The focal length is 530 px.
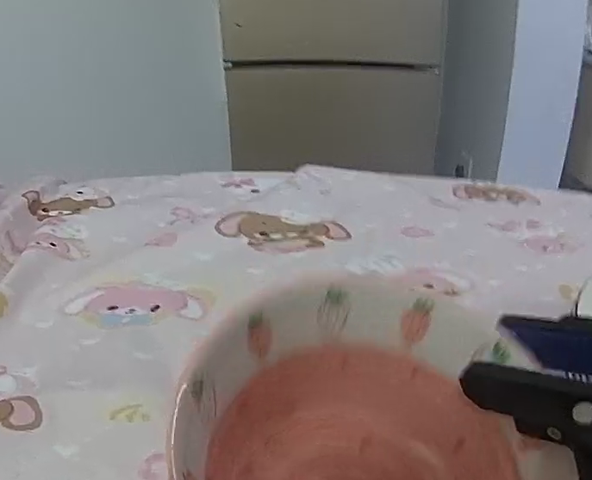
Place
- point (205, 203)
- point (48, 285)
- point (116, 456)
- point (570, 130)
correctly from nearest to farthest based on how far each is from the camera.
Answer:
1. point (116, 456)
2. point (48, 285)
3. point (205, 203)
4. point (570, 130)

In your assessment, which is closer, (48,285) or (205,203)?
(48,285)

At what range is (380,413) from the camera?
0.177 metres

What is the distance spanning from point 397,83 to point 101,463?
1.229 m

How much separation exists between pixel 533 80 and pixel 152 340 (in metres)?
1.447

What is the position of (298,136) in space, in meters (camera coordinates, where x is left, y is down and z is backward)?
(-0.012, -0.260, -1.307)

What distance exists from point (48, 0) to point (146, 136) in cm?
60.0

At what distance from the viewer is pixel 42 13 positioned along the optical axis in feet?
4.906

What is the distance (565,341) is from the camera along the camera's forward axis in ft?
0.498

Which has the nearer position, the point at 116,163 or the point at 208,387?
the point at 208,387

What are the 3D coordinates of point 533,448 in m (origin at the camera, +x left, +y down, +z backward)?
(-0.079, 0.061, -0.148)

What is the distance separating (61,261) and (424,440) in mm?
280

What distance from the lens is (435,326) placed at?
17.4 centimetres

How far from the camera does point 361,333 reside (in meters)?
0.176

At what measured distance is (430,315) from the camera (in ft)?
0.570

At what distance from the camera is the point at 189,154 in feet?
6.037

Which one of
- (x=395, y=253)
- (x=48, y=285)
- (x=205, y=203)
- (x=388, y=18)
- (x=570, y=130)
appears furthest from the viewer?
(x=570, y=130)

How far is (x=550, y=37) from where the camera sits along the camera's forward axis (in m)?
1.319

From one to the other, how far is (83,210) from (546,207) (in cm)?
43.9

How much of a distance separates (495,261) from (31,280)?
1.098ft

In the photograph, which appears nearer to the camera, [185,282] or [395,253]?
[185,282]

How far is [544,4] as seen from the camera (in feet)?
4.166

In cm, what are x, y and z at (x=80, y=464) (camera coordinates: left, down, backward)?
(9.2, 9.4, -19.7)
